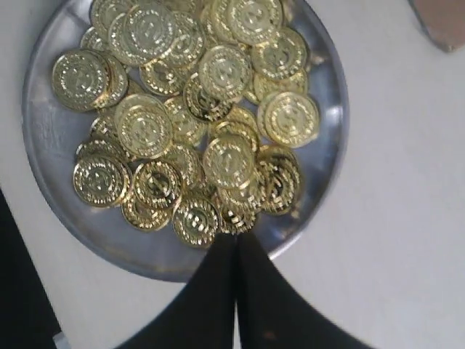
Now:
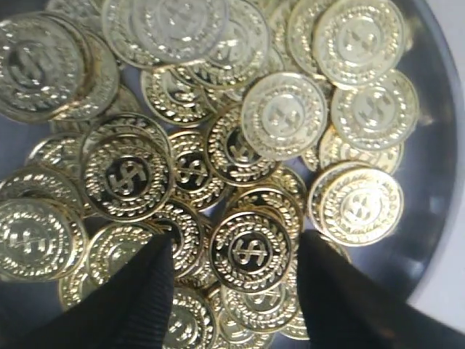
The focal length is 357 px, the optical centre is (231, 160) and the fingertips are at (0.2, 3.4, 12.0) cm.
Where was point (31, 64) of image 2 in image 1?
[79, 77]
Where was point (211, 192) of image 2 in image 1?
[196, 131]
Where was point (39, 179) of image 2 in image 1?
[97, 143]
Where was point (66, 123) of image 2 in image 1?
[104, 108]
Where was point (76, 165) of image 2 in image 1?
[115, 132]
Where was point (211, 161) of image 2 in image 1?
[191, 111]
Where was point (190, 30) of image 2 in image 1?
[157, 37]
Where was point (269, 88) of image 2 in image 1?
[211, 57]
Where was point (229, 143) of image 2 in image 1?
[199, 98]
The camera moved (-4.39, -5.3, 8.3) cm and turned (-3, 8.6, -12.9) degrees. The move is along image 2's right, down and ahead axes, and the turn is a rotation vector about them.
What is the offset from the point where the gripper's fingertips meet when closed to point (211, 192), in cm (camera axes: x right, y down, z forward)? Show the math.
Match in image 1: (196, 131)
Lens distortion: small
Corrected for the turn = (196, 131) rotated by (3, -8.6, 12.9) degrees = (151, 98)
Shift in y = 98 − 192 = -94 px
Pixels from centre = 98 − 160 = -62 px
Depth = (focal length × move down − pixels from centre × move ahead) / shift = (357 × (-5.3) − (-62) × 8.3) / (-94) = (-1892.1 − (-514.6)) / (-94) = -1377.5 / (-94) = 14.7 cm
Right of the camera = (x − centre x) × depth / focal length = (211 − 231) × 14.7 / 357 = -0.8 cm
Down from the camera = (y − centre y) × depth / focal length = (192 − 160) × 14.7 / 357 = 1.3 cm
From the fingertips = (right, down, depth) − fingertips = (-0.8, 1.3, 14.7) − (0.2, 3.4, 12.0) = (-1.0, -2.1, 2.7) cm
Would closing now pinch that exact spot? no
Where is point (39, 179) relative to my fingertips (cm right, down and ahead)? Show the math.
Match in image 1: (97, 143)
Lens distortion: small
Corrected for the turn = (97, 143) rotated by (3, -8.6, 12.9) degrees = (41, 84)
Shift in y = 84 − 179 = -95 px
Pixels from centre = 84 − 160 = -76 px
Depth = (focal length × move down − pixels from centre × move ahead) / shift = (357 × (-5.3) − (-76) × 8.3) / (-95) = (-1892.1 − (-630.8)) / (-95) = -1261.3 / (-95) = 13.3 cm
Right of the camera = (x − centre x) × depth / focal length = (39 − 231) × 13.3 / 357 = -7.2 cm
Down from the camera = (y − centre y) × depth / focal length = (179 − 160) × 13.3 / 357 = 0.7 cm
From the fingertips = (right, down, depth) − fingertips = (-7.2, 0.7, 13.3) − (0.2, 3.4, 12.0) = (-7.4, -2.7, 1.3) cm
Would closing now pinch that exact spot? no
